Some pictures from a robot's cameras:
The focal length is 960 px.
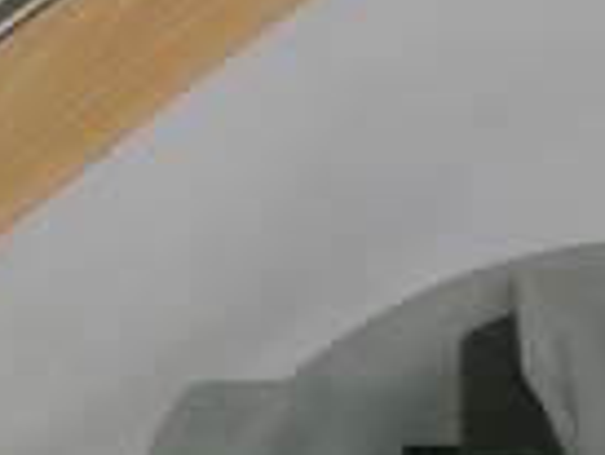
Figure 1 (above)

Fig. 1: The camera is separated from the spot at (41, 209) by 41.2 cm.
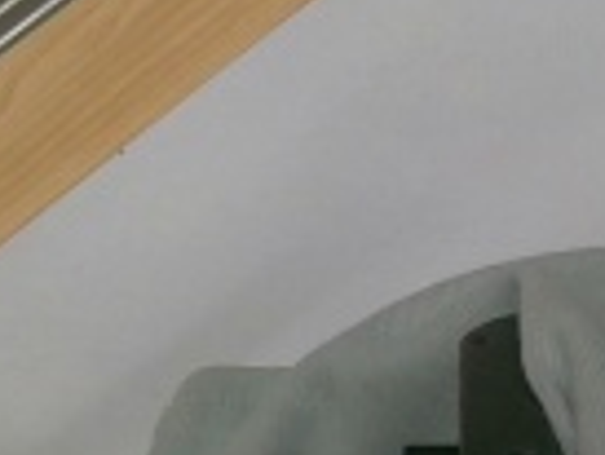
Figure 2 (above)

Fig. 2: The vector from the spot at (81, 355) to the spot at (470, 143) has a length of 17.5 cm.
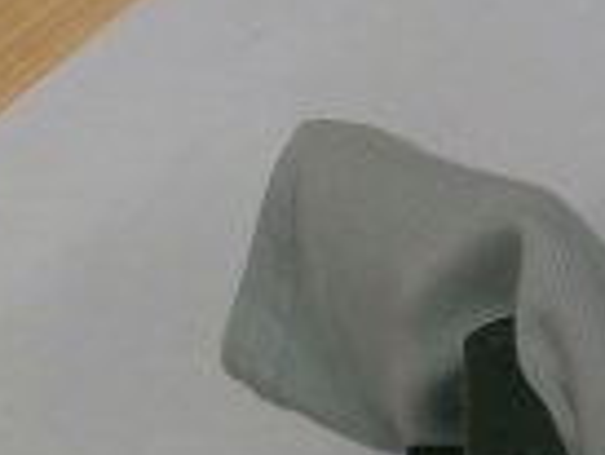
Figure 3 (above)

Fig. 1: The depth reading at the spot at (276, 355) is 36.3 cm.
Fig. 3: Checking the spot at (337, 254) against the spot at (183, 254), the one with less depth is the spot at (337, 254).
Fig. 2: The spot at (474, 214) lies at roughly 37.3 cm from the camera.
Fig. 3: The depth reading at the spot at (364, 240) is 14.5 cm.
